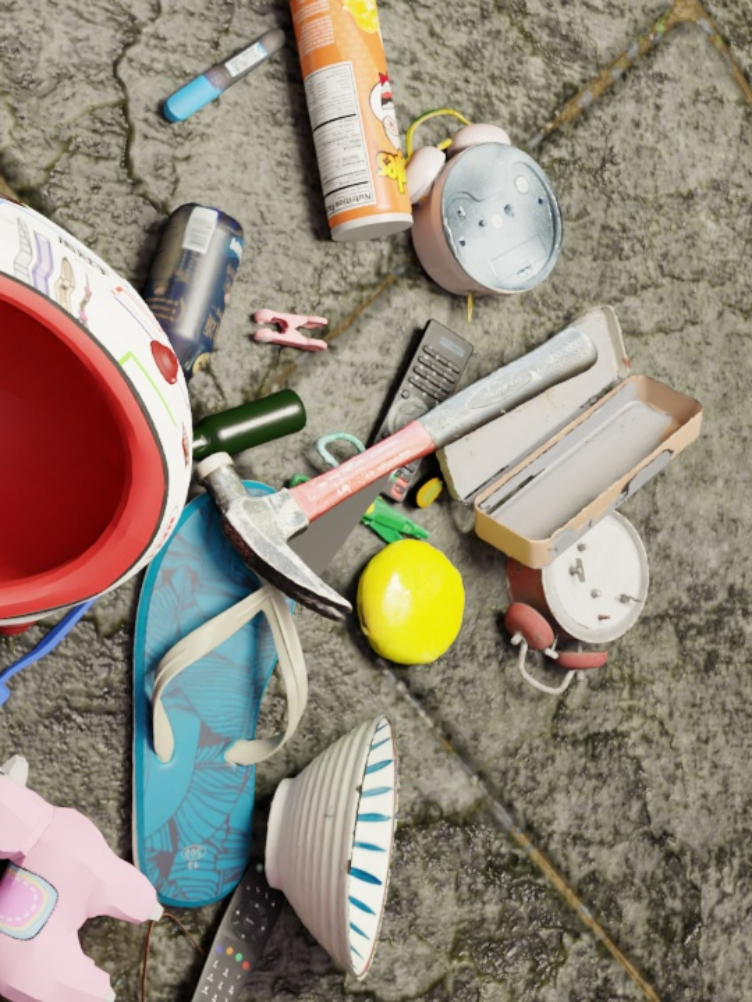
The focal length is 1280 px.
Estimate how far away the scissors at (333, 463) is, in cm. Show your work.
Edge pixels: (300, 475), (425, 538)
Actual span parallel to the image plane ≈ 10.5 cm
Span in pixels = √((425 - 300)² + (538 - 475)²) = 140 px
Depth = focal length × actual span / span in pixels = 1280 × 10.5 / 140 = 96.0 cm
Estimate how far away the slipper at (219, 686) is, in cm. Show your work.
Edge pixels: (209, 495), (198, 906)
Actual span parallel to the image plane ≈ 27.9 cm
Span in pixels = √((209 - 198)² + (906 - 495)²) = 411 px
Depth = focal length × actual span / span in pixels = 1280 × 27.9 / 411 = 86.9 cm
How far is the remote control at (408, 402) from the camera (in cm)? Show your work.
Edge pixels: (453, 331), (382, 491)
Actual span parallel to the image plane ≈ 13.5 cm
Span in pixels = √((453 - 382)² + (491 - 331)²) = 175 px
Depth = focal length × actual span / span in pixels = 1280 × 13.5 / 175 = 98.7 cm
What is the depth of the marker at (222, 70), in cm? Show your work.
Edge pixels: (163, 117), (285, 33)
Actual span parallel to the image plane ≈ 10.6 cm
Span in pixels = √((285 - 163)² + (117 - 33)²) = 148 px
Depth = focal length × actual span / span in pixels = 1280 × 10.6 / 148 = 91.7 cm
